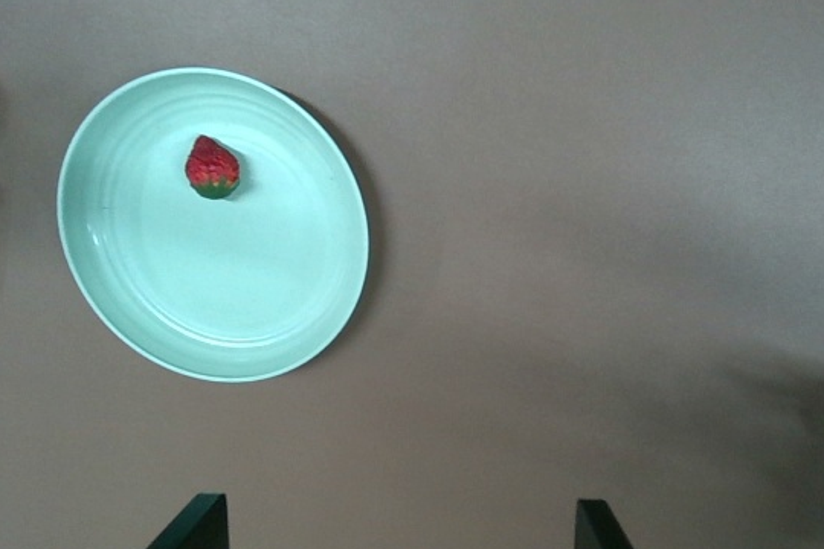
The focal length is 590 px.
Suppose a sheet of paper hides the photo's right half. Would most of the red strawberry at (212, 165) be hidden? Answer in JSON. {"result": "no"}
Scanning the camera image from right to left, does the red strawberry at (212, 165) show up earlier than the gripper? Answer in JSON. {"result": "no"}
